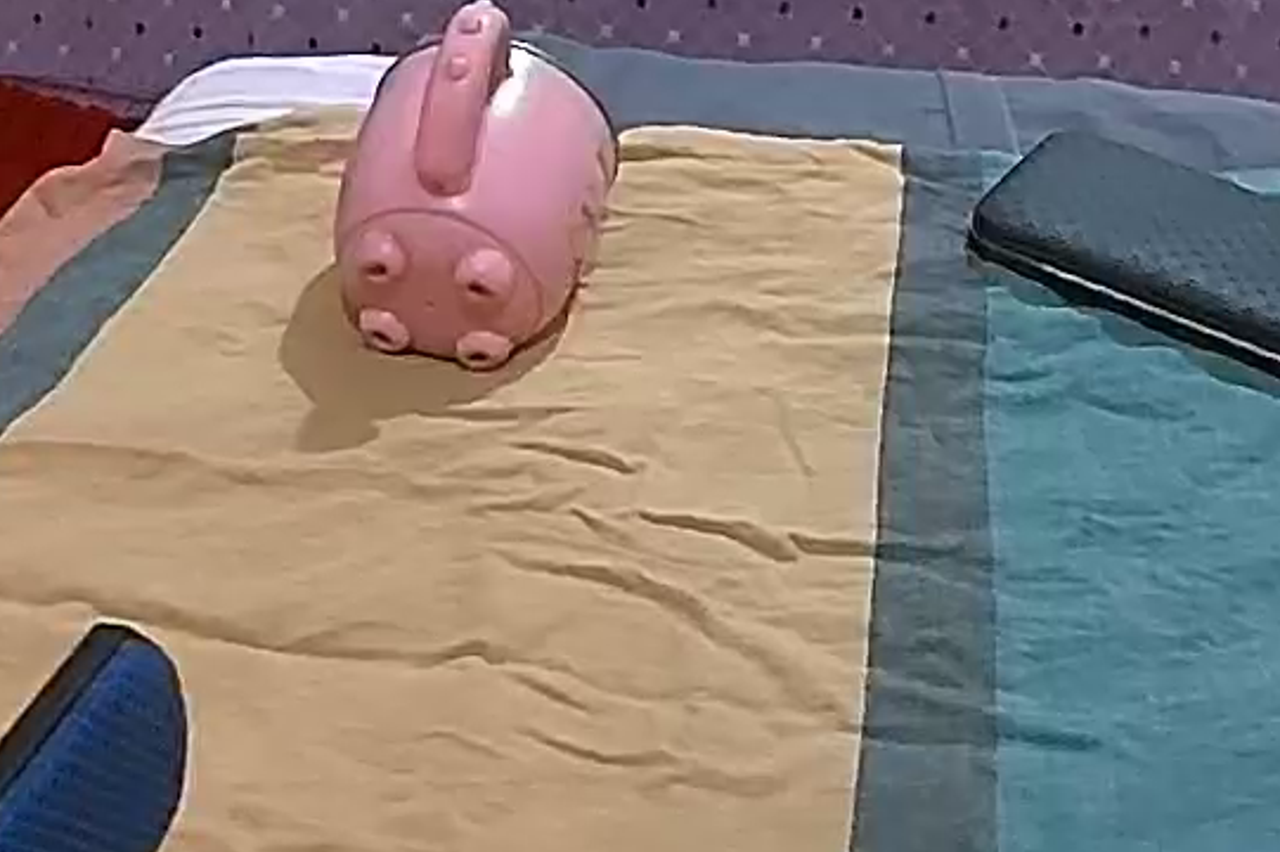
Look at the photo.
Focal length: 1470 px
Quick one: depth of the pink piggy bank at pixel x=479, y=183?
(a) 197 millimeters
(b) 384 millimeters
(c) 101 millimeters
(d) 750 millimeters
b
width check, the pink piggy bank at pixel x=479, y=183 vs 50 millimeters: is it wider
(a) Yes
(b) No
a
